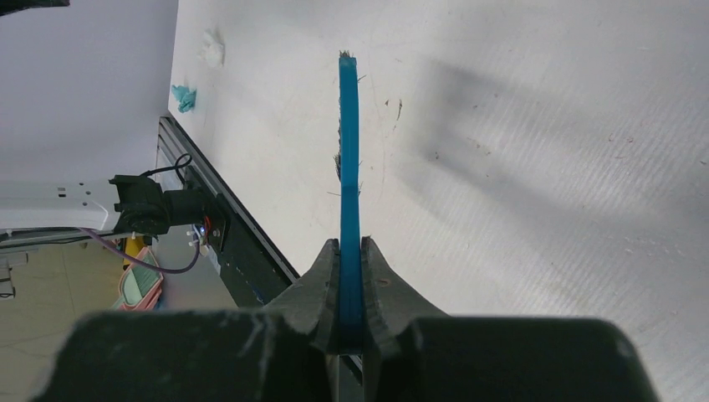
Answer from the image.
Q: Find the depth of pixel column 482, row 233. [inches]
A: 10.3
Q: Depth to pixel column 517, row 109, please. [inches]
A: 9.3
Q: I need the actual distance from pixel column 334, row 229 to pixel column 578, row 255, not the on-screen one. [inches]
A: 9.1
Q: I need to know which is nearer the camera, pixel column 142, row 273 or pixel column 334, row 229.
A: pixel column 334, row 229
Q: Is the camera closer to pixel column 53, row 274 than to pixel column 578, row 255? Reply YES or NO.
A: NO
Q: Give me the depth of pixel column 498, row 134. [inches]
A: 9.7
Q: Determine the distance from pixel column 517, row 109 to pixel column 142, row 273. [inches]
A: 38.6
